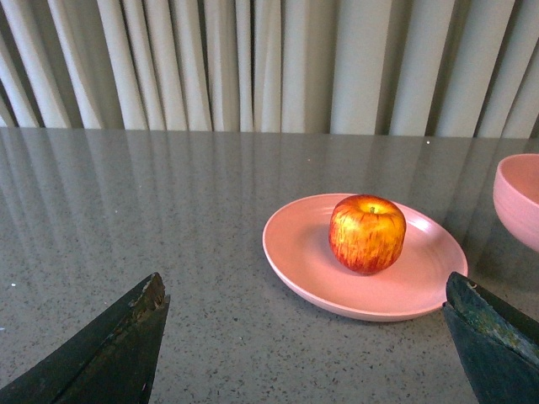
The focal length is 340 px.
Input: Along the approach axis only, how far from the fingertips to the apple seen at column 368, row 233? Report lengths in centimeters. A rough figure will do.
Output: The forward distance from the fingertips along the gripper's pointing direction to the apple seen at column 368, row 233 is 16cm.
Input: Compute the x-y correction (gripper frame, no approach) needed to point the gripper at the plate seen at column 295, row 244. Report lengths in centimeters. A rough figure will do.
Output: In the gripper's frame, pointing the fingers straight at the plate seen at column 295, row 244 calls for a shift of 2cm to the right and 15cm down.
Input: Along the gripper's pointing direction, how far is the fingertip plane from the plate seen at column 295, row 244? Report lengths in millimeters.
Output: The remaining forward travel before the fingers are even with the plate seen at column 295, row 244 is 214mm.
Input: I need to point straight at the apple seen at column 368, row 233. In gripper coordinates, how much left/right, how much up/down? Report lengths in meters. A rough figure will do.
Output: Aligning the claw with the apple seen at column 368, row 233 in gripper coordinates takes 0.08m to the right and 0.10m down.
